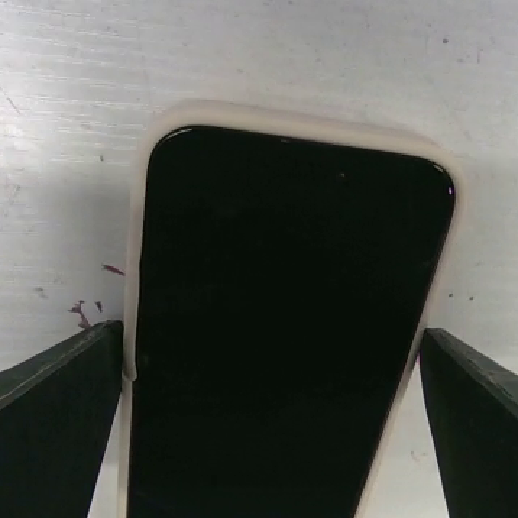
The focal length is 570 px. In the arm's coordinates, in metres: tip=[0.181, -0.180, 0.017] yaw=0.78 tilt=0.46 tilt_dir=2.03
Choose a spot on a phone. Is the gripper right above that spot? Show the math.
Phone: pixel (290, 233)
Where the gripper would land: (270, 338)
Gap right in the image ≈ 0.004 m
Gap up in the image ≈ 0.031 m
Image right, in the arm's axes = (cos(yaw), sin(yaw)) = (cos(0.78), sin(0.78)) = (0.711, 0.703)
Image up, in the arm's axes = (-sin(yaw), cos(yaw)) = (-0.703, 0.711)
Move = gap right × image right + gap up × image up = 0.004 × (0.711, 0.703) + 0.031 × (-0.703, 0.711) = (-0.019, 0.025) m
Goal = tip + move = (0.181, -0.180) + (-0.019, 0.025) = (0.162, -0.155) m
Distance to move = √((-0.019)² + 0.025²) = 0.031 m
Lined up (within 0.02 m)? 0.031 ≥ 0.02, so no
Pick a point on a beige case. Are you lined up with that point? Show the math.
Beige case: pixel (223, 115)
Where the gripper would land: (270, 338)
Gap right in the image ≈ -0.010 m
Gap up in the image ≈ 0.057 m
Image right, in the arm's axes = (cos(yaw), sin(yaw)) = (cos(0.78), sin(0.78)) = (0.711, 0.703)
Image up, in the arm's axes = (-sin(yaw), cos(yaw)) = (-0.703, 0.711)
Move = gap right × image right + gap up × image up = -0.010 × (0.711, 0.703) + 0.057 × (-0.703, 0.711) = (-0.047, 0.033) m
Goal = tip + move = (0.181, -0.180) + (-0.047, 0.033) = (0.134, -0.147) m
Distance to move = √((-0.047)² + 0.033²) = 0.057 m
Lined up (within 0.02 m)? 0.057 ≥ 0.02, so no
